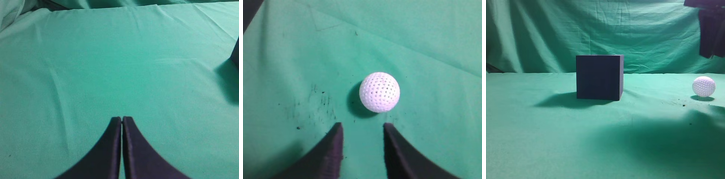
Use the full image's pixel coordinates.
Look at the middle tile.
Robot, how far forward along the gripper's axis is the ball located at <379, 92> from your fingertips?
Roughly 52 millimeters.
Hey, is the hand aimed at the ball located at <379, 92> to within about 44 millimeters? (Y/N)
Y
